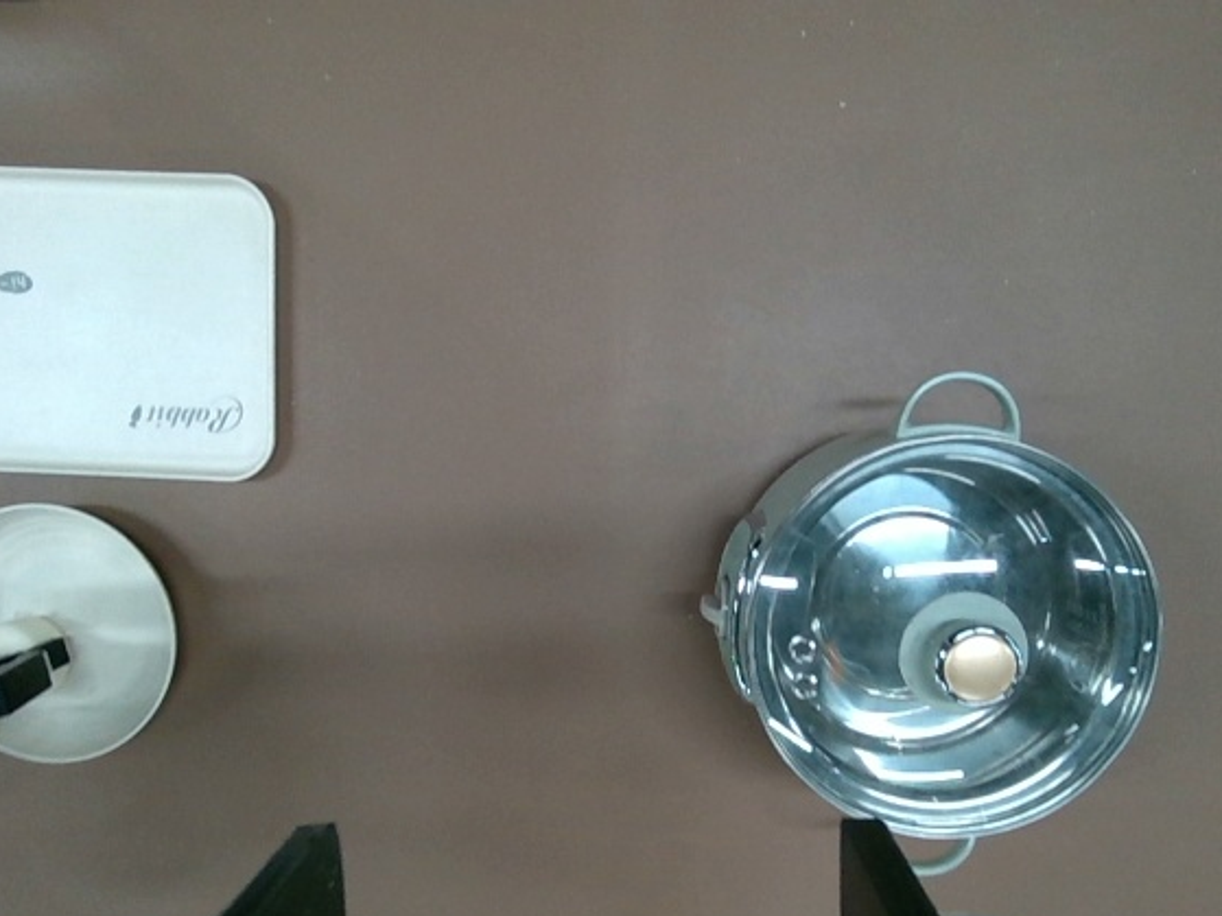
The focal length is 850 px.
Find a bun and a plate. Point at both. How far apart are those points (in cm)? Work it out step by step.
Bun: pixel (22, 635), depth ≈ 63.0 cm
Plate: pixel (108, 602), depth ≈ 64.4 cm
Offset in the image plane ≈ 6.0 cm
Depth offset = 64.4 - 63.0 = 1.4 cm
Total distance = √(offset in the image plane² + depth offset²) = √(6.0² + 1.4²) = 6.2 cm
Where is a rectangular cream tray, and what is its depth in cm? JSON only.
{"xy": [97, 318], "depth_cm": 62.0}
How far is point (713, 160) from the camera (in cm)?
59.4
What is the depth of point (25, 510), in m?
0.624
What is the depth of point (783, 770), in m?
0.639
